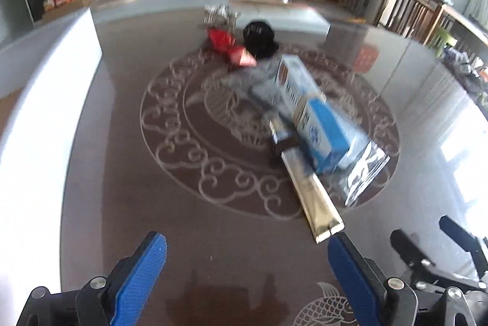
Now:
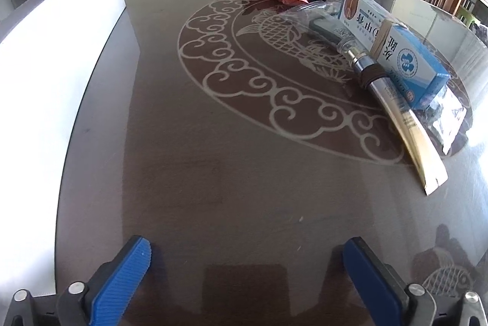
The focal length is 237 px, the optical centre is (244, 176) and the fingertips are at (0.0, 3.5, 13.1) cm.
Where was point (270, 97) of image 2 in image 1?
[201, 168]
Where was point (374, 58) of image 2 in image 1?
[294, 126]
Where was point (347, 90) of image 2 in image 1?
[265, 157]
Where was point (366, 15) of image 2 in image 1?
[292, 85]
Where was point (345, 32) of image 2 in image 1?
[277, 97]
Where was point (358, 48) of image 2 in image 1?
[280, 118]
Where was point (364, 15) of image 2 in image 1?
[290, 85]
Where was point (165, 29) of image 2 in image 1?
[132, 90]
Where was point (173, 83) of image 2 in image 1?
[135, 151]
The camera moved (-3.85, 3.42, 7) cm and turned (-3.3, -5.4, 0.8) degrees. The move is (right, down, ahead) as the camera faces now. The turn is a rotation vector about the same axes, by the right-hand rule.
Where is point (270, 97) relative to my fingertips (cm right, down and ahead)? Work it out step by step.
In image 1: (201, 168)
Lens distortion: small
With the camera's turn undone = (201, 168) rotated by (3.3, 5.4, -0.8) degrees = (223, 155)
Shift in y = 155 − 97 = 58 px
Pixels from centre = 155 − 176 = -21 px
Depth = (focal length × move down − pixels from centre × move ahead) / shift = (237 × 3.42 − (-21) × 7) / 58 = (810.54 − (-147)) / 58 = 957.54 / 58 = 16.5 cm
Right of the camera ≈ 1.9 cm
Down from the camera ≈ -5.8 cm
Offset = (right, down, depth) − fingertips = (1.9, -5.8, 16.5) − (0.0, 3.5, 13.1) = (1.9, -9.3, 3.4) cm
If I closed now, would that point be between the fingertips? no
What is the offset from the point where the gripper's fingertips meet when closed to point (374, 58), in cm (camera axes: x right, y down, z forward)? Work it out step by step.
In image 1: (294, 126)
Lens distortion: too large to triangulate
Estimated depth ≈ 15.2 cm
Right of the camera ≈ 10.5 cm
Down from the camera ≈ -9.5 cm
Offset = (right, down, depth) − fingertips = (10.5, -9.5, 15.2) − (0.0, 3.5, 13.1) = (10.5, -13.0, 2.1) cm
If I closed now, would that point be between the fingertips? no
